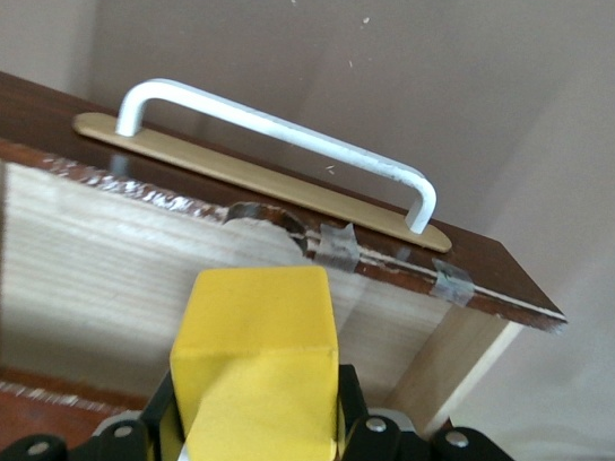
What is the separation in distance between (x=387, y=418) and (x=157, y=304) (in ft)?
0.728

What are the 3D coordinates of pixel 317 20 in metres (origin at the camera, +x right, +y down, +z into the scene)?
(0.007, -0.155, 0.321)

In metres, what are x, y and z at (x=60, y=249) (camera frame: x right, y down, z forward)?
(-0.159, 0.012, 0.275)

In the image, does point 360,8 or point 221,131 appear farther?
point 221,131

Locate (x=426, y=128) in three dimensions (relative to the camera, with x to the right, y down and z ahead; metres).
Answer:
(0.100, -0.086, 0.369)

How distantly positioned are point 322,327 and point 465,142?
29.2cm

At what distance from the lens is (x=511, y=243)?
1.426 ft

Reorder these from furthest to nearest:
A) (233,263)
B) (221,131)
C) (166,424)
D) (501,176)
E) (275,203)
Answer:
(501,176), (221,131), (233,263), (275,203), (166,424)

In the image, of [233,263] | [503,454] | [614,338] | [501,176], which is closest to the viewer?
[503,454]

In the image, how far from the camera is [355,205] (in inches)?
9.48

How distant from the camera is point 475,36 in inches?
13.07

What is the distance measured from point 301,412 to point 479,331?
7.03 inches

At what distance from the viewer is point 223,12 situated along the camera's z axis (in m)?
0.315

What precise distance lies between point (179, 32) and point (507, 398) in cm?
56.2

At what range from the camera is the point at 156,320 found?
0.308 meters

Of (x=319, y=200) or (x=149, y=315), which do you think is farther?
(x=149, y=315)

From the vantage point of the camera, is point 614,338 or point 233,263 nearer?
point 233,263

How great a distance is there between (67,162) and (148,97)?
4.9 centimetres

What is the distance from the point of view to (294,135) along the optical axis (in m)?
0.213

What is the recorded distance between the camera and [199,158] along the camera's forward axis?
0.722 feet

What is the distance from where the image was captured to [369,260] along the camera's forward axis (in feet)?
0.681

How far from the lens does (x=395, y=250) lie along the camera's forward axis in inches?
8.76

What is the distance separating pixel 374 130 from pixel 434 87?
5.7 cm
